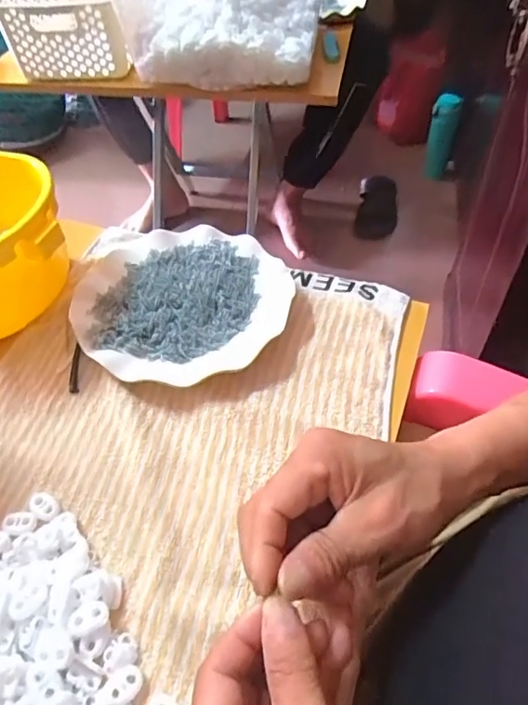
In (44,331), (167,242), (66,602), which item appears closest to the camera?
(66,602)

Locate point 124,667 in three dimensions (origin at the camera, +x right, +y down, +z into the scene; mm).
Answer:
(-77, 173, 290)

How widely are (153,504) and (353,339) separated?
207 millimetres

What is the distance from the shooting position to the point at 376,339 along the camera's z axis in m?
0.44

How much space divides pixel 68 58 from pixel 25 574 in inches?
29.91

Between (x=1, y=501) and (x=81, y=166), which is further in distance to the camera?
(x=81, y=166)

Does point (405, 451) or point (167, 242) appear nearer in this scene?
point (405, 451)

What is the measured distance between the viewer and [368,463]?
0.27m

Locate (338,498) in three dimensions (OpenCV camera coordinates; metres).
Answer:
(0.038, 0.075, 0.271)

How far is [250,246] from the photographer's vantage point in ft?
1.61

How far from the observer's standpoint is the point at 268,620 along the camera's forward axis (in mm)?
245

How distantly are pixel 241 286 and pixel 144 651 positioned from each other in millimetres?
286

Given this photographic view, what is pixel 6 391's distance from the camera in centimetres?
42.0

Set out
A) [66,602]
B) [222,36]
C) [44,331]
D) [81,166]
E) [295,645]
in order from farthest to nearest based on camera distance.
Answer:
1. [81,166]
2. [222,36]
3. [44,331]
4. [66,602]
5. [295,645]

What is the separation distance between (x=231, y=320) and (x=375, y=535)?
237mm

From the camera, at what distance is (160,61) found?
29.04 inches

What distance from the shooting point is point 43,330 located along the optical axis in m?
0.46

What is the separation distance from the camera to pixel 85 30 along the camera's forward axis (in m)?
0.74

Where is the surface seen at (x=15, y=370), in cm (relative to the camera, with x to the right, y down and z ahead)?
(-20.9, 1.5, 43.3)

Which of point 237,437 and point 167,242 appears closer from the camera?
point 237,437

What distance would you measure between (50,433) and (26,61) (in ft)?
2.22

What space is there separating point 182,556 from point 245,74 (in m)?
0.69

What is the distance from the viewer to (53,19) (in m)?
0.72
